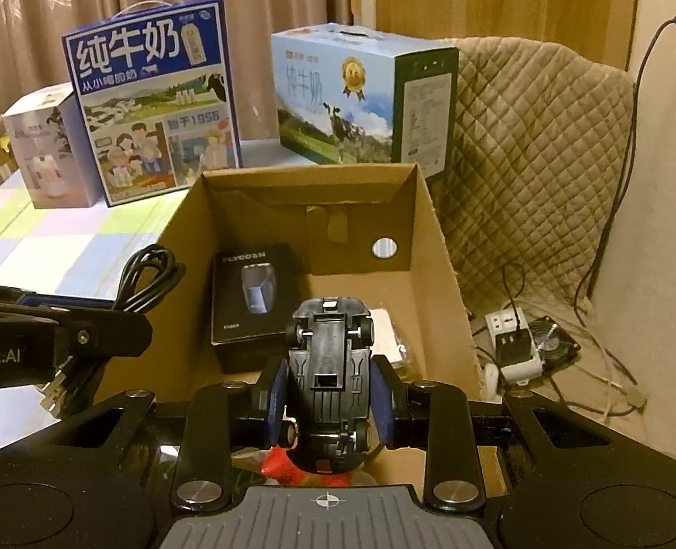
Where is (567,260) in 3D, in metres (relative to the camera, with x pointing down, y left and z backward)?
(-0.027, -0.471, -0.813)

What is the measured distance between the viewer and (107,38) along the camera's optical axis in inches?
17.89

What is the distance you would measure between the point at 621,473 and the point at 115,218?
0.657 m

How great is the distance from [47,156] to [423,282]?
0.576 metres

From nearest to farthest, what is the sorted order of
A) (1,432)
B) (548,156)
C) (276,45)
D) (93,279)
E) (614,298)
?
(1,432)
(93,279)
(276,45)
(548,156)
(614,298)

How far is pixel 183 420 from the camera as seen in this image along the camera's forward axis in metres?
0.086

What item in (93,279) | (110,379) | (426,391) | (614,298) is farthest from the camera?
(614,298)

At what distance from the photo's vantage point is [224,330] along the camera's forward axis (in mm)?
354

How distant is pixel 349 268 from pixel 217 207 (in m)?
0.152

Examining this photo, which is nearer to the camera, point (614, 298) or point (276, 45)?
point (276, 45)

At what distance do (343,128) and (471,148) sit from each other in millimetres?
238

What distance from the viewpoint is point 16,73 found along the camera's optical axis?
1325 millimetres

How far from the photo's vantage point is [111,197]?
1.952 feet

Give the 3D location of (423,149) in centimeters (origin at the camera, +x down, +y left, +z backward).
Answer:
(-16.6, -11.5, -56.4)

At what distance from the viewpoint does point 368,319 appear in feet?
0.475

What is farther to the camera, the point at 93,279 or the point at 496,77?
the point at 496,77

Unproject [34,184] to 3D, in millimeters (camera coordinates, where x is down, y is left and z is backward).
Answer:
(-144, 497, -584)

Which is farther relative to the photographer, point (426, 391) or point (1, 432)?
point (1, 432)

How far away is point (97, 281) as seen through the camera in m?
0.479

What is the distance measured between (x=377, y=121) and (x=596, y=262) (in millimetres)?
627

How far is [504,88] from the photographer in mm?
641

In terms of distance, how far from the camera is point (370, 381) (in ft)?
0.425

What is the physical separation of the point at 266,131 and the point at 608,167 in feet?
3.865
